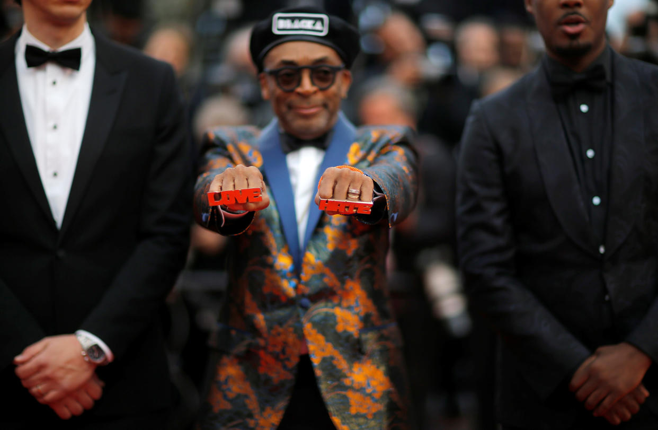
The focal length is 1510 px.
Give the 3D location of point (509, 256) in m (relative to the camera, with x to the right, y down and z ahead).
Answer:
(0.64, 0.15, 5.39)

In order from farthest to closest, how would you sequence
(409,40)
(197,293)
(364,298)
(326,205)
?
1. (409,40)
2. (197,293)
3. (364,298)
4. (326,205)

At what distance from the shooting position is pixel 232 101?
1080cm

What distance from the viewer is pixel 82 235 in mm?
5328

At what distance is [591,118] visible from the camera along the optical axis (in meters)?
5.39

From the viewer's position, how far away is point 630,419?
5.08 m

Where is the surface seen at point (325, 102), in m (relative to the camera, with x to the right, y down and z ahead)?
(-0.01, -0.41, 5.50)

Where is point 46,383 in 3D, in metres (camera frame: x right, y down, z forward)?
(-0.94, 0.56, 5.04)

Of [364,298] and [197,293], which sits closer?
[364,298]

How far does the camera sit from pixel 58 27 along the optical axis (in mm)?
5523

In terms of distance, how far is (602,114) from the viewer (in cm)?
537

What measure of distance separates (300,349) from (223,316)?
0.42m

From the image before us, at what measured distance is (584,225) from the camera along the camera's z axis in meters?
5.19

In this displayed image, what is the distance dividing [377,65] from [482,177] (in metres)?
6.95

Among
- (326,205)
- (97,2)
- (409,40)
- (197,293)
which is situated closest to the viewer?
(326,205)

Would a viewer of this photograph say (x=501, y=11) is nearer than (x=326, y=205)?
No

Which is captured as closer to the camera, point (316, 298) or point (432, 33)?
point (316, 298)

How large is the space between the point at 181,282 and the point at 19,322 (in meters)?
4.38

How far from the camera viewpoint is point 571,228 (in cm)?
521

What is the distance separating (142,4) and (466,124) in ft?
25.8

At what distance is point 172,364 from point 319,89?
4335 mm

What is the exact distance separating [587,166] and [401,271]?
4413mm

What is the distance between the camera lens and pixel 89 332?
17.0 feet
